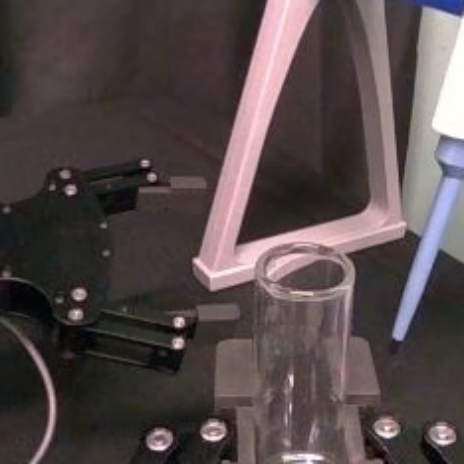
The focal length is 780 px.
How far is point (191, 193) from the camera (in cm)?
38.4
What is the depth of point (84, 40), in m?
0.78
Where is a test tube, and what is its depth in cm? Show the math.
Pixel: (302, 278)
Edges: (258, 383), (344, 383)
Apparent size = 344 - 258 = 86 px
True size ≈ 1.6 cm
Distance from the camera = focal length · true size / apparent size = 780 · 1.6 / 86 = 14.5 cm
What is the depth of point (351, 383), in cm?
14.8
